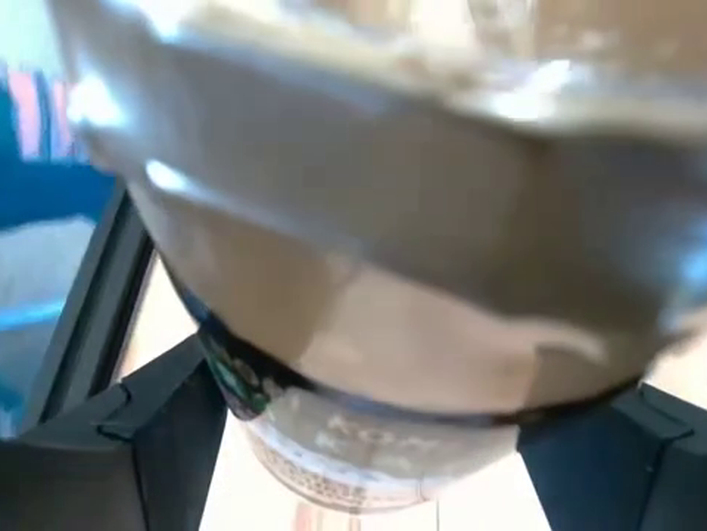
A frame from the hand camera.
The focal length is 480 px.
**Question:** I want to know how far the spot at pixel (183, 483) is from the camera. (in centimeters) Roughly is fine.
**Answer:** 7

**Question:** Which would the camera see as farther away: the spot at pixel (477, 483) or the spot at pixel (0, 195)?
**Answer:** spot at pixel (0, 195)

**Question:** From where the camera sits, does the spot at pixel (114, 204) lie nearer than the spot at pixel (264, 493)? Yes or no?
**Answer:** no

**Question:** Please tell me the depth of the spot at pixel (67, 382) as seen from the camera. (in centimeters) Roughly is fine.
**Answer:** 17

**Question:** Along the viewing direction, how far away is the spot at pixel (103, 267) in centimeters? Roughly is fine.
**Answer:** 19

